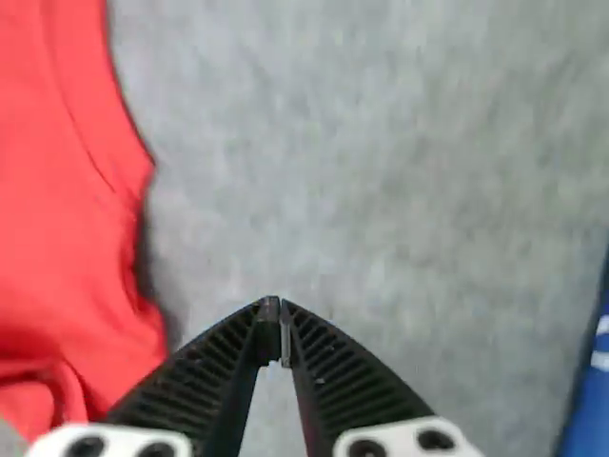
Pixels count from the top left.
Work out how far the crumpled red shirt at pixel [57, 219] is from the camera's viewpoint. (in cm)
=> 16.5 cm
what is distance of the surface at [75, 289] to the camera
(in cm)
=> 17.0 cm
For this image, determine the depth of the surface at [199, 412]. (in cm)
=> 8.0 cm
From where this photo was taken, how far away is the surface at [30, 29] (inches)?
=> 5.8 in
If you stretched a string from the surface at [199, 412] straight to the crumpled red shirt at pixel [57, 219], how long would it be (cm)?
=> 11.7 cm
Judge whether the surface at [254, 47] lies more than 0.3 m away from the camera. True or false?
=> false
